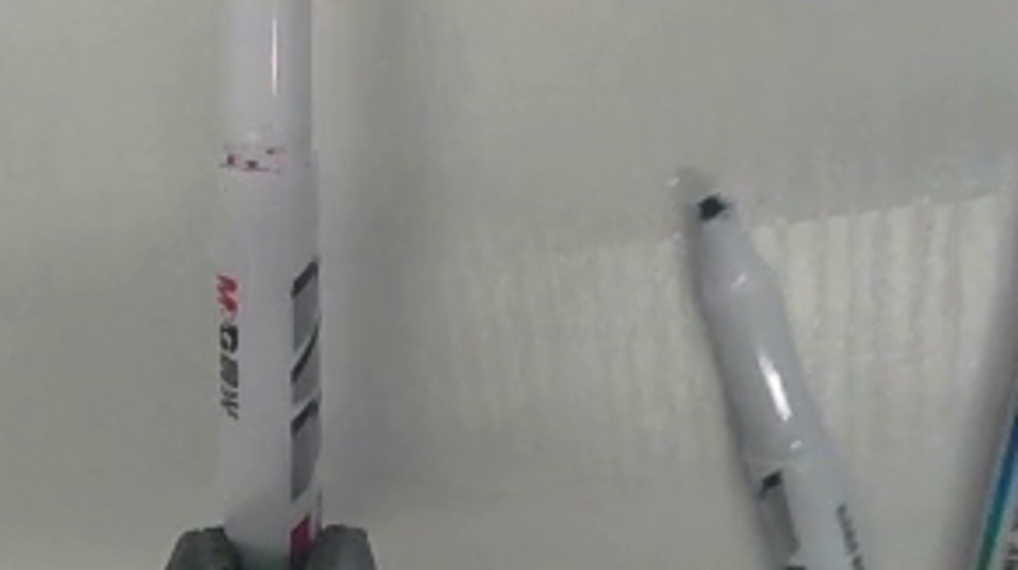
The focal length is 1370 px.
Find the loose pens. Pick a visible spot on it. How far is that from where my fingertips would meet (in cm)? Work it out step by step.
Where the fingertips would meet: at (281, 559), depth ≈ 14.8 cm
Loose pens: at (802, 529), depth ≈ 16.1 cm
Forward = object depth − fingertip depth = 16.1 − 14.8 = 1.3 cm
Right of the fingertips ≈ 6.1 cm
Down from the fingertips ≈ -0.1 cm
Total distance = √(forward² + right² + down²) = √(1.3² + 6.1² + (-0.1)²) = 6.2 cm
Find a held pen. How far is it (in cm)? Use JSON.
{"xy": [260, 145], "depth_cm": 12.0}
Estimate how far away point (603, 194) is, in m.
0.151
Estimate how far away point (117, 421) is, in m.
0.165
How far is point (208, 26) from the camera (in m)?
0.147
